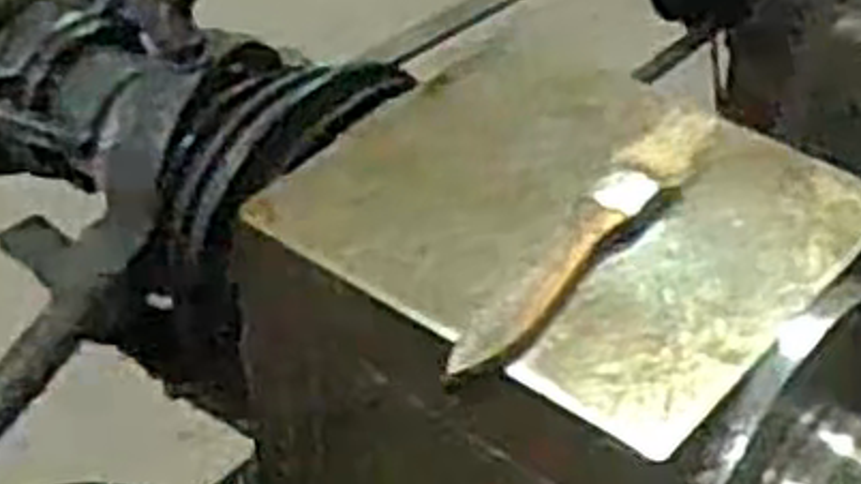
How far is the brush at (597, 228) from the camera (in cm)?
48.7
